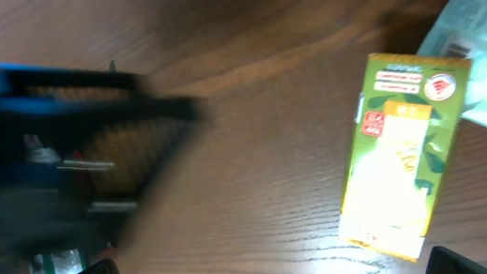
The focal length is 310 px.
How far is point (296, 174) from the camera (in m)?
0.271
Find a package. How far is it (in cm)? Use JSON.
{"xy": [415, 84], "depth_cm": 17.5}
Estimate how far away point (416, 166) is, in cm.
18.8
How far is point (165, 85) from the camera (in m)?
0.314
